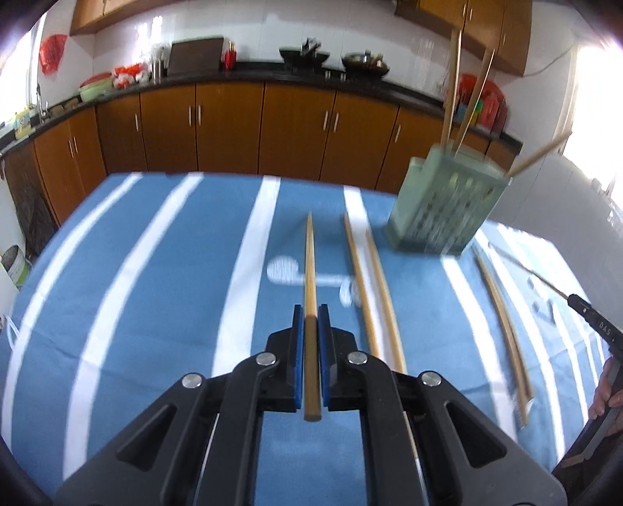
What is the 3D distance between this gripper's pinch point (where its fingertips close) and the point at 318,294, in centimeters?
10.0

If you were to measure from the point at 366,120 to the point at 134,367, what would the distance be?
1.431m

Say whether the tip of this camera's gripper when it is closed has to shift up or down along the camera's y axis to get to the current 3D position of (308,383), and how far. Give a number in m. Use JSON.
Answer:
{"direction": "down", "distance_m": 0.018}

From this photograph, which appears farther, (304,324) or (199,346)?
(199,346)

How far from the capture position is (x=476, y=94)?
0.428 feet

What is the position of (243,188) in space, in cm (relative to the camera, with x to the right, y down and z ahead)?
(-10.2, -10.0, 34.5)

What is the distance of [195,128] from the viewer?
1118 mm

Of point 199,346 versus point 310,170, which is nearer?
point 199,346

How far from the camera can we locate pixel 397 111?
1.148 m

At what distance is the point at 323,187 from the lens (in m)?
0.382

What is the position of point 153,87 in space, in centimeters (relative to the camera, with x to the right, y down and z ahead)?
(-88.5, -94.0, 87.7)

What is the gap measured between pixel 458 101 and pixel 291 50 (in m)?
1.417

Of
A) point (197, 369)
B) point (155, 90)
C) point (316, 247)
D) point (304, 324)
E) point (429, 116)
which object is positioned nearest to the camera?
point (304, 324)

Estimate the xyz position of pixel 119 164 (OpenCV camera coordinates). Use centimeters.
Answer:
(-130.8, -61.0, 115.9)

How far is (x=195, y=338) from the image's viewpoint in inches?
6.85

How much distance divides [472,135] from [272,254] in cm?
171.0

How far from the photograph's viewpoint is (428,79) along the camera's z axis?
1406 mm

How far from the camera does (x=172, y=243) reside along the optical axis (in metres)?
0.244

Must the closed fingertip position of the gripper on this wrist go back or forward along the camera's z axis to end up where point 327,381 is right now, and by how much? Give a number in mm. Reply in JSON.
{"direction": "back", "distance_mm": 59}

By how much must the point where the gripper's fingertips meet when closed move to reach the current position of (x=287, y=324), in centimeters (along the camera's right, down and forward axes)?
(-2.0, 2.7, 7.1)

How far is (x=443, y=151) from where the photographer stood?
0.196 m

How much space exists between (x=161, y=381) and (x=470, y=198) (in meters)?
0.366

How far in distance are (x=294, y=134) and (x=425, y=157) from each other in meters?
0.860

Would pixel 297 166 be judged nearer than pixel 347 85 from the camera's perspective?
No

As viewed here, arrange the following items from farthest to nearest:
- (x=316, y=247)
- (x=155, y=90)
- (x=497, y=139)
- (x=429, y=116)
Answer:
(x=497, y=139) > (x=429, y=116) > (x=155, y=90) > (x=316, y=247)

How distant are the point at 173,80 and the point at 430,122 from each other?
5.077 feet

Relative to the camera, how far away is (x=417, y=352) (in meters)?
0.196
